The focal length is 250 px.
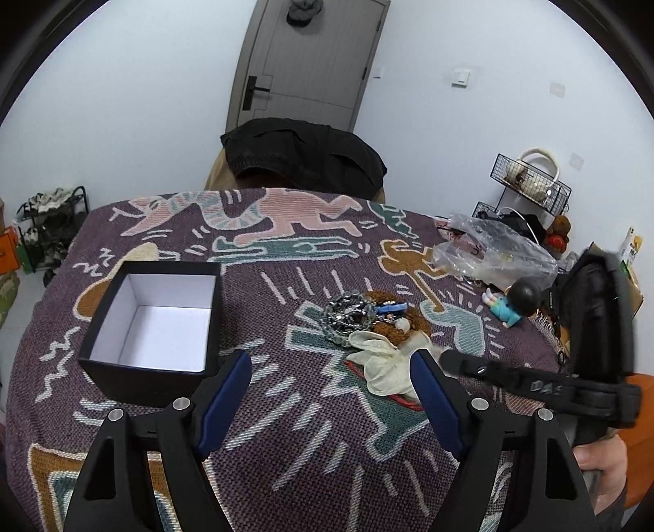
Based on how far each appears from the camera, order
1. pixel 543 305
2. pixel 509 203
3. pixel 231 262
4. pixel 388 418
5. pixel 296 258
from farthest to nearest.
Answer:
pixel 509 203 > pixel 543 305 > pixel 296 258 > pixel 231 262 > pixel 388 418

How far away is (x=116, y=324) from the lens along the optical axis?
16.2cm

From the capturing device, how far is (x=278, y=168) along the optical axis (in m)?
0.589

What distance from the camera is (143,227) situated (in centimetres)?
32.8

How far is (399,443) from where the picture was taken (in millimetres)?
175

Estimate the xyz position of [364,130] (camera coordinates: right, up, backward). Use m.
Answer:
(0.245, 1.055, -1.486)

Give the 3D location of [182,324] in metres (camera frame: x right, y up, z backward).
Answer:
(-0.145, -0.040, -0.217)

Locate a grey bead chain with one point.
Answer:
(348, 317)

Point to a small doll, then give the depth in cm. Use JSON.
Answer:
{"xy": [513, 301], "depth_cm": 32.3}

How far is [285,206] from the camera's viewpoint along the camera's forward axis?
0.451 meters

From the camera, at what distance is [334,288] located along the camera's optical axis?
32.2cm

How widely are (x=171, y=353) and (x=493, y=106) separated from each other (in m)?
1.247

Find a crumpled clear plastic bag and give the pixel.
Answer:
[491, 250]

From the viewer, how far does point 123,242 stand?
0.288 meters

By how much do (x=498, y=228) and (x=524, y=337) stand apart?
0.246 meters

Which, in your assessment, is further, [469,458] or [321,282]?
[321,282]

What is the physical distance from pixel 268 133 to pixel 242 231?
38.4 centimetres

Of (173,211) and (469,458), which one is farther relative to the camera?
(173,211)

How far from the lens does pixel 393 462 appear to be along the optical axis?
0.161m

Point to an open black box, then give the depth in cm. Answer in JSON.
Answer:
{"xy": [157, 323], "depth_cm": 20.8}

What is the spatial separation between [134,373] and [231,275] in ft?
0.624

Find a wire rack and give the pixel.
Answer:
[529, 188]

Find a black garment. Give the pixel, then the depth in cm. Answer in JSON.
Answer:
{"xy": [303, 154], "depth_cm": 63.1}
